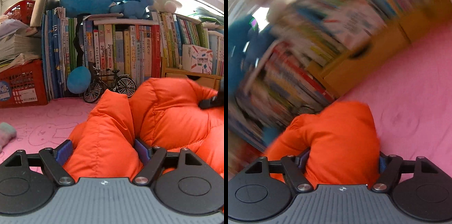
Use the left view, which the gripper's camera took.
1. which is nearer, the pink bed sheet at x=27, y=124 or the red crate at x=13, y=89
The pink bed sheet.
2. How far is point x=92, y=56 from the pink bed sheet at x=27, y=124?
26.5cm.
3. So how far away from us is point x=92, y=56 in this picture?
35.7cm.
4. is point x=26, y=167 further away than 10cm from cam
Nope.
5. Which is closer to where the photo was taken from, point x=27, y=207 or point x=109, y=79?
Point x=27, y=207.
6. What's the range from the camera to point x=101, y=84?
35.9cm.
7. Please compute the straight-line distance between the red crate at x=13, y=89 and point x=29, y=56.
15.2cm.
